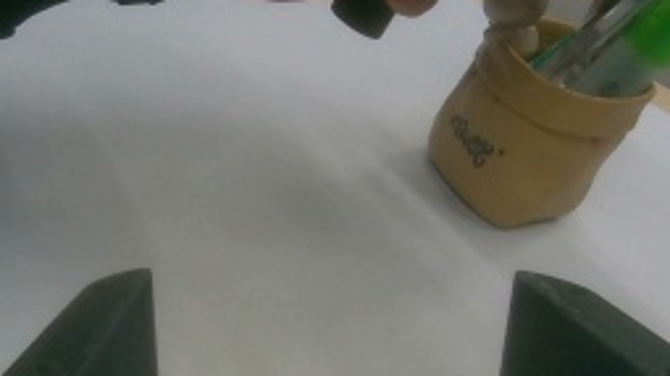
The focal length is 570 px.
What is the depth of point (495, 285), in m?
0.26
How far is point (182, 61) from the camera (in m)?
0.35
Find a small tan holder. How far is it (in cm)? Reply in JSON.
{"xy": [524, 135], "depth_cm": 25.3}
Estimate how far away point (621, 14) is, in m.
0.22
